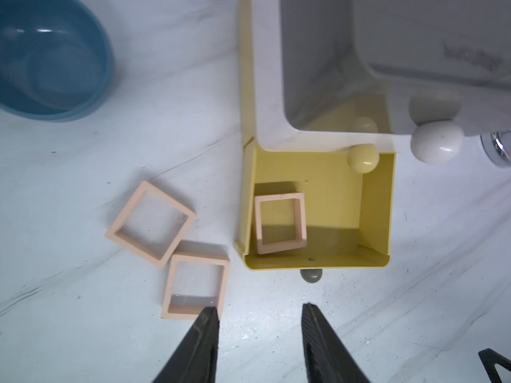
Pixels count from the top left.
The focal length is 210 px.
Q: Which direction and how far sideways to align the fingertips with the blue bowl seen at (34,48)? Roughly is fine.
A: Left: 21cm
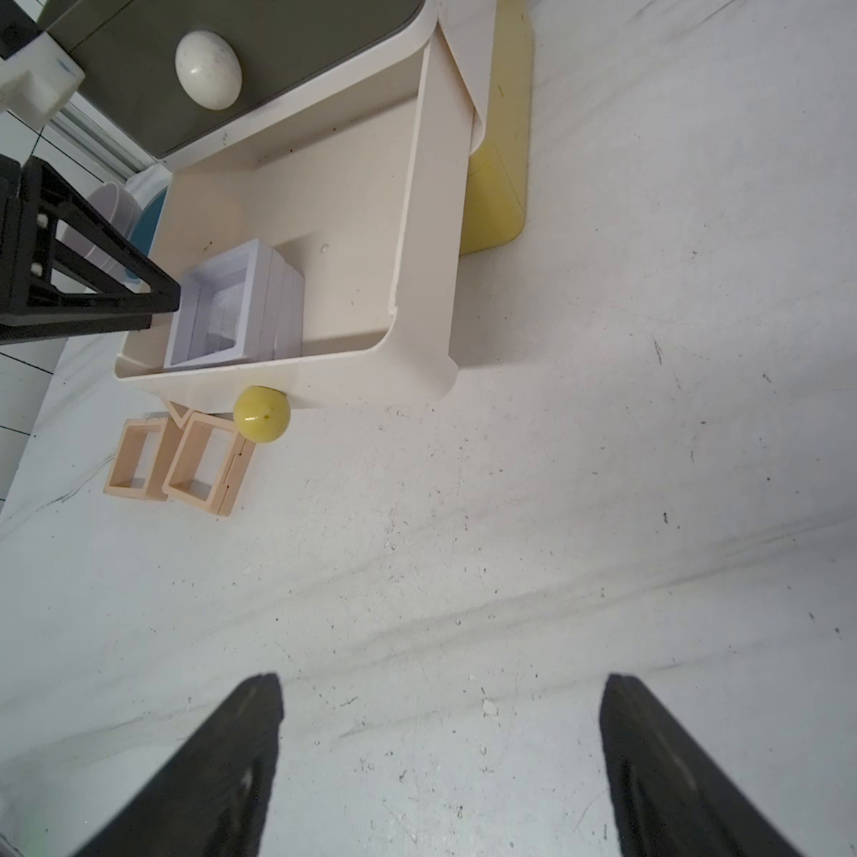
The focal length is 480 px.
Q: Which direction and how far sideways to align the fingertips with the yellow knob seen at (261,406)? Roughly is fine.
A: Left: 10cm
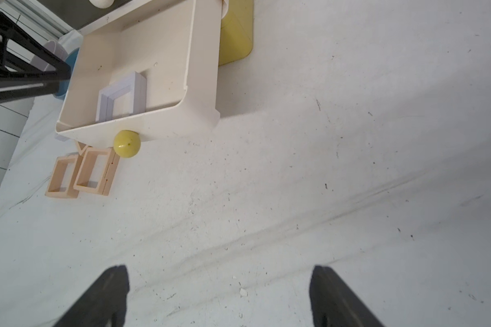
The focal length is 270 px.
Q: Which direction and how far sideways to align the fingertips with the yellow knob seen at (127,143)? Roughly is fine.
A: Left: 10cm
